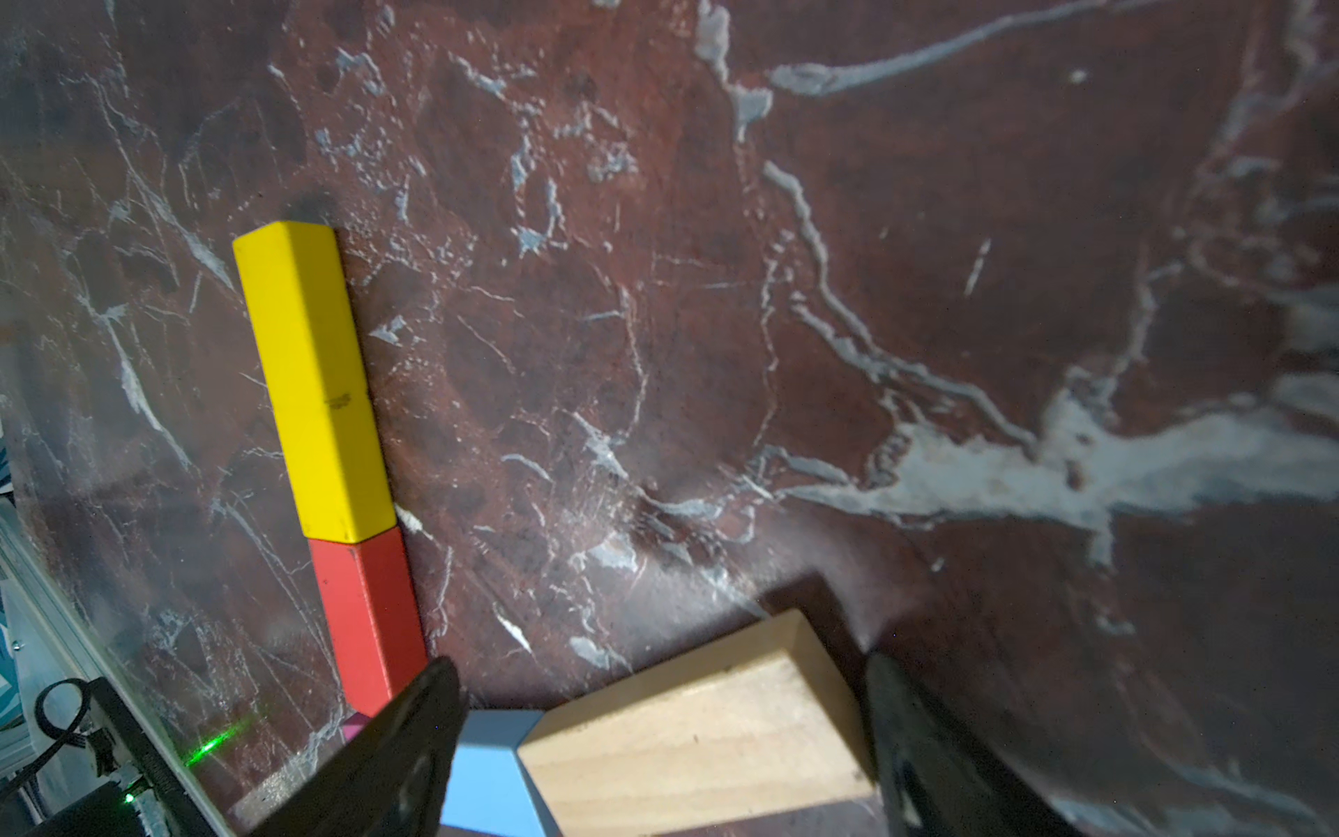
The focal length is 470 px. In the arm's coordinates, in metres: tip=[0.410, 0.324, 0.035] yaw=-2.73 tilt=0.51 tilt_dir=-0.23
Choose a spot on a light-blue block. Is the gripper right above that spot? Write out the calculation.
Light-blue block: pixel (495, 803)
Where the gripper would land: (696, 622)
Offset right in the image ≈ -0.057 m
Offset up in the image ≈ -0.063 m
Image right, in the arm's axes = (cos(yaw), sin(yaw)) = (cos(-2.73), sin(-2.73)) = (-0.916, -0.400)
Image up, in the arm's axes = (-sin(yaw), cos(yaw)) = (0.400, -0.916)
Move = offset right · image right + offset up · image up = -0.057 · (-0.916, -0.400) + (-0.063) · (0.400, -0.916) = (0.027, 0.081) m
Target = tip + move = (0.410, 0.324) + (0.027, 0.081) = (0.437, 0.405) m
Length of the move = √(0.027² + 0.081²) = 0.085 m
Lined up (within 0.02 m)? 0.085 ≥ 0.02, so no
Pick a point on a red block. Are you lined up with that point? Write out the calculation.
Red block: pixel (369, 602)
Where the gripper would land: (696, 622)
Offset right in the image ≈ -0.105 m
Offset up in the image ≈ -0.015 m, ignoring height (the point only appears above the landing spot because of the viewpoint)
Image right, in the arm's axes = (cos(yaw), sin(yaw)) = (cos(-2.73), sin(-2.73)) = (-0.916, -0.400)
Image up, in the arm's axes = (-sin(yaw), cos(yaw)) = (0.400, -0.916)
Move = offset right · image right + offset up · image up = -0.105 · (-0.916, -0.400) + (-0.015) · (0.400, -0.916) = (0.090, 0.056) m
Target = tip + move = (0.410, 0.324) + (0.090, 0.056) = (0.500, 0.380) m
Length of the move = √(0.090² + 0.056²) = 0.106 m
Lined up (within 0.02 m)? 0.106 ≥ 0.02, so no
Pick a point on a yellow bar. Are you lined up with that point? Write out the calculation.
Yellow bar: pixel (290, 271)
Where the gripper would land: (696, 622)
Offset right in the image ≈ -0.118 m
Offset up in the image ≈ 0.080 m
Image right, in the arm's axes = (cos(yaw), sin(yaw)) = (cos(-2.73), sin(-2.73)) = (-0.916, -0.400)
Image up, in the arm's axes = (-sin(yaw), cos(yaw)) = (0.400, -0.916)
Move = offset right · image right + offset up · image up = -0.118 · (-0.916, -0.400) + 0.080 · (0.400, -0.916) = (0.140, -0.026) m
Target = tip + move = (0.410, 0.324) + (0.140, -0.026) = (0.550, 0.298) m
Length of the move = √(0.140² + (-0.026)²) = 0.142 m
Lined up (within 0.02 m)? 0.142 ≥ 0.02, so no
